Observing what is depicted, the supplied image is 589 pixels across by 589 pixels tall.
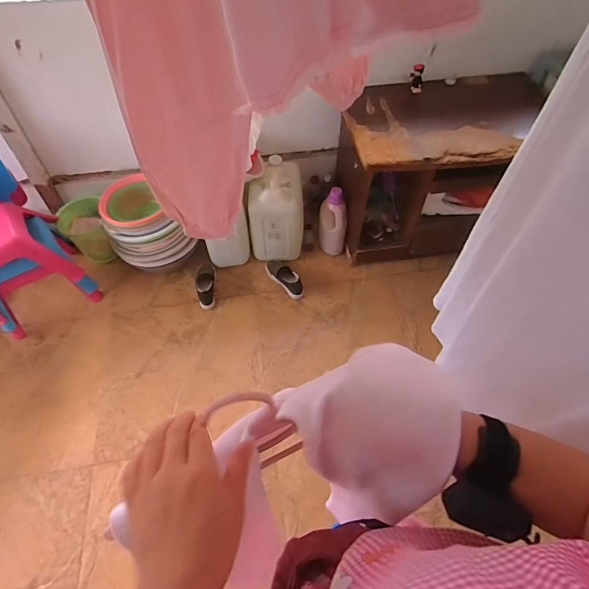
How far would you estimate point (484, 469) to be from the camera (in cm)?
37.9

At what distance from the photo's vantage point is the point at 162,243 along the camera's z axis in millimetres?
1505

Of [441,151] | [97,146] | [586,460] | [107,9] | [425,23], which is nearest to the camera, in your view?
[425,23]

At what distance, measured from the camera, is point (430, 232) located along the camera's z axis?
5.642 ft

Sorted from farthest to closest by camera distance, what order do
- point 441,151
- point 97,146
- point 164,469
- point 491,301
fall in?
point 97,146
point 441,151
point 491,301
point 164,469

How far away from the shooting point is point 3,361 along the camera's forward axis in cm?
155.9

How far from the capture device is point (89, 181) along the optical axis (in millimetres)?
1698

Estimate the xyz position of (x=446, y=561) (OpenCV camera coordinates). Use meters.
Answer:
(0.098, 0.172, 0.266)

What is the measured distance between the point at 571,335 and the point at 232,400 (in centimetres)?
45.6

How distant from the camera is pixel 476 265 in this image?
2.629 feet

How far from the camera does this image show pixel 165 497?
0.29 meters

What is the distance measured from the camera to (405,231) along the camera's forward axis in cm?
172.9

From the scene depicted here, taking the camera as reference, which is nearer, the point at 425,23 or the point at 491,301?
the point at 425,23

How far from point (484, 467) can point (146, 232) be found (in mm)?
1411

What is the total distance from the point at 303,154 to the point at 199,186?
1.27m

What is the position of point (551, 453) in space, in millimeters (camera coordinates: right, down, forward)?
(233, 142, 369)

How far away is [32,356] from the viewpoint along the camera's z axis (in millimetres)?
1562

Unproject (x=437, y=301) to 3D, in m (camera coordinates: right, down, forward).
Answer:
(0.365, 0.013, 1.016)

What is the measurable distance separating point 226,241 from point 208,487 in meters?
1.47

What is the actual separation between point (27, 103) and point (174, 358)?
1.08 m

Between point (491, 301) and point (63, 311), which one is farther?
point (63, 311)

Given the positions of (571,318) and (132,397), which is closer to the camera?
(571,318)

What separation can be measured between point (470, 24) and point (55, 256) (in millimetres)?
1778
